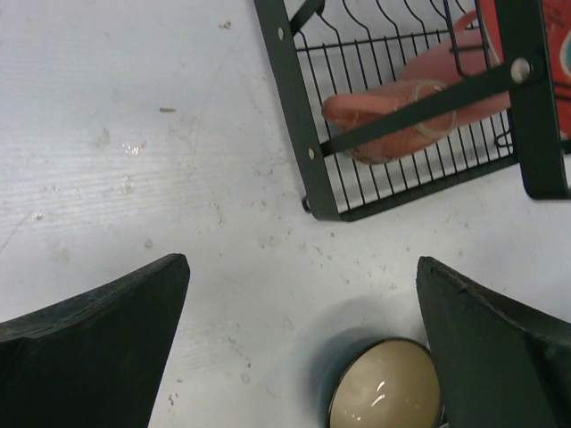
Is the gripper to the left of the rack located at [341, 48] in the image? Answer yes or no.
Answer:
yes
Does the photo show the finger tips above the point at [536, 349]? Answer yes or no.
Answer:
yes
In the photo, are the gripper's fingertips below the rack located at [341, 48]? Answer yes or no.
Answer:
yes
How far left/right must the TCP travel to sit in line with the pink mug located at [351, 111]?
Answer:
right by 3.2 cm
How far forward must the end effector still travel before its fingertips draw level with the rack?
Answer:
28.9 cm
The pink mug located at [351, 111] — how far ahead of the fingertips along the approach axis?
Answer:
17.2 cm
